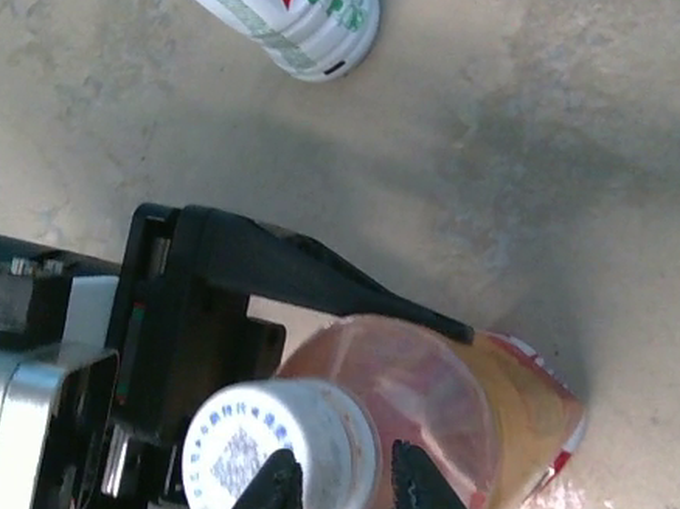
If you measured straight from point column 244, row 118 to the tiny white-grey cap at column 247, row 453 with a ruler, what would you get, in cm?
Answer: ~29.9 centimeters.
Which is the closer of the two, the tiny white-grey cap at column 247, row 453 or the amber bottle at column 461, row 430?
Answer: The tiny white-grey cap.
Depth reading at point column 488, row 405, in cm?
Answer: ~14.3 centimeters.
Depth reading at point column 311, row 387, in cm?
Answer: ~11.5 centimeters.
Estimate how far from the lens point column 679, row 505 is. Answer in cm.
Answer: ~23.0 centimeters.
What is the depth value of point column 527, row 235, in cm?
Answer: ~27.8 centimeters.
